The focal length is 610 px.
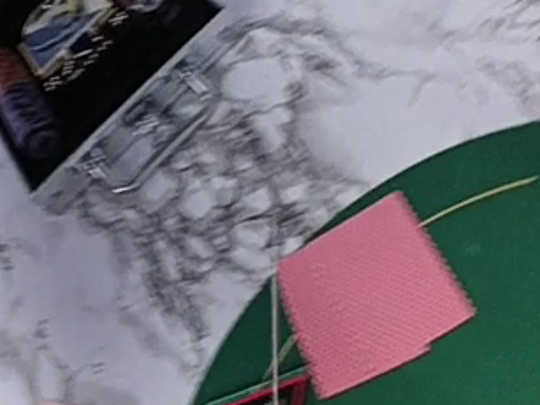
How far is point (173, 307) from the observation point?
38.0 cm

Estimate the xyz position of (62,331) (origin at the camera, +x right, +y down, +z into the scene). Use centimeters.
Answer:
(-14.6, 9.2, 40.7)

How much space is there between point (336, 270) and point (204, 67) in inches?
7.66

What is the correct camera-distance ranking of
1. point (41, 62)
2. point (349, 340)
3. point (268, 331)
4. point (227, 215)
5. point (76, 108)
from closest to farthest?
1. point (349, 340)
2. point (268, 331)
3. point (227, 215)
4. point (76, 108)
5. point (41, 62)

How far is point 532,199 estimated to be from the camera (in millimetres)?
318

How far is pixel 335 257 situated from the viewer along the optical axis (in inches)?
13.78

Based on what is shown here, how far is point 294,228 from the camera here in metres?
0.370

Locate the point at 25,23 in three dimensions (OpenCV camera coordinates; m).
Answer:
(-0.232, -0.167, 0.526)

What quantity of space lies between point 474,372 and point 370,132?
161mm

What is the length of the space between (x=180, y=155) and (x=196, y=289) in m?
0.102

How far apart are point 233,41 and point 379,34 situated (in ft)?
0.377

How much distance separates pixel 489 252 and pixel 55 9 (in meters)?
0.427

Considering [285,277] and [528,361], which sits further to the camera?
[285,277]

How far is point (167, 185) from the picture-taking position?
1.386 ft

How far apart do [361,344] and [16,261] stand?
0.283 m

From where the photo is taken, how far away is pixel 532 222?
0.313 meters

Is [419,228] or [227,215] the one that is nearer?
[419,228]

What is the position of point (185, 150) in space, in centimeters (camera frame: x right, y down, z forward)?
(-6.0, -3.7, 42.8)

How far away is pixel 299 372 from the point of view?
12.90 inches

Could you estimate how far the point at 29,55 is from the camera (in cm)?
51.4

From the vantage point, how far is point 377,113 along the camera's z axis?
38.1cm

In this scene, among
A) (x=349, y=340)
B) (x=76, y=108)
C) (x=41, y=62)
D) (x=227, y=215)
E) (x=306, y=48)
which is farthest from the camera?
(x=41, y=62)
